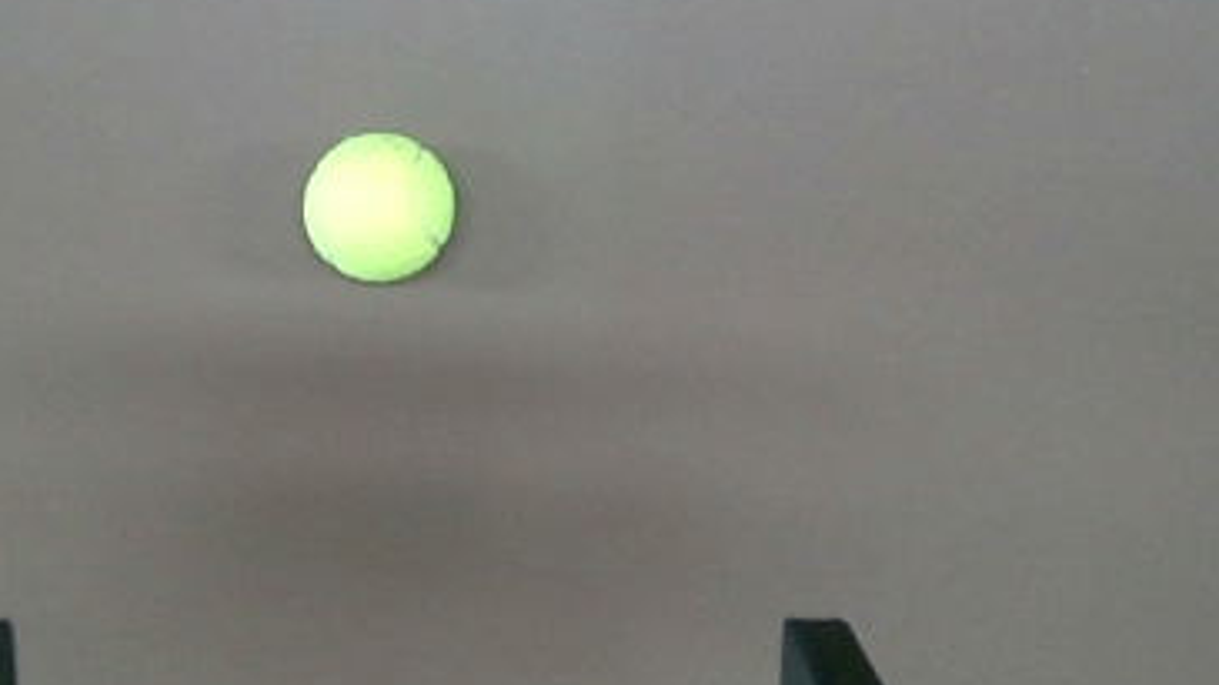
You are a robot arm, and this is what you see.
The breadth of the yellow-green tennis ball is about 6 cm.
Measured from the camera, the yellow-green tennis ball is 56 cm away.
